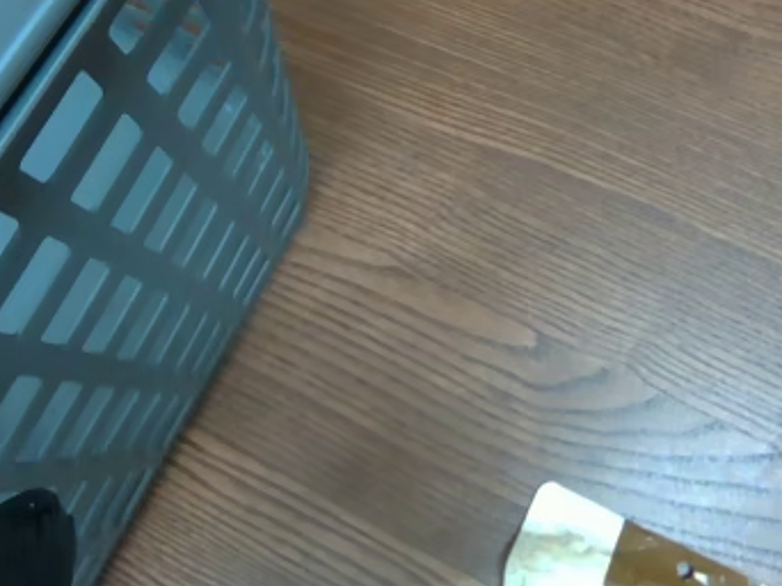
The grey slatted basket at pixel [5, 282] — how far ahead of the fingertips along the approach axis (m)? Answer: around 0.086 meters
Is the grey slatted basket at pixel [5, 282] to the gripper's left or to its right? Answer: left
